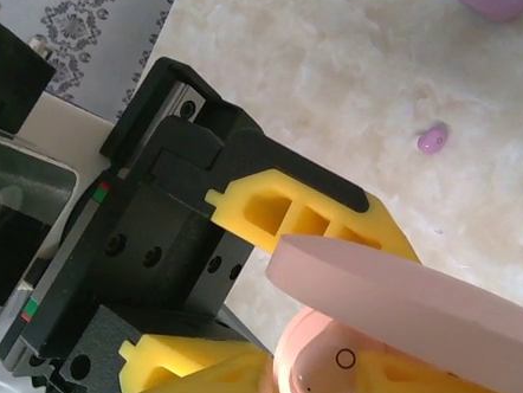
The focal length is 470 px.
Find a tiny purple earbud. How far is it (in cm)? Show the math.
Location: (433, 139)
Edges: (419, 150), (447, 128)
Apparent size = √((447 - 419)² + (150 - 128)²) = 36 px
Actual size ≈ 2.8 cm
Distance = focal length × actual size / apparent size = 470 × 2.8 / 36 = 36.6 cm
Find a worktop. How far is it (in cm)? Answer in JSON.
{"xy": [322, 39], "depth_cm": 43.4}
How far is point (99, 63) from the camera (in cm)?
61.9
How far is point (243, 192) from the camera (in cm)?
11.4
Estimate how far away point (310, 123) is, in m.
0.430
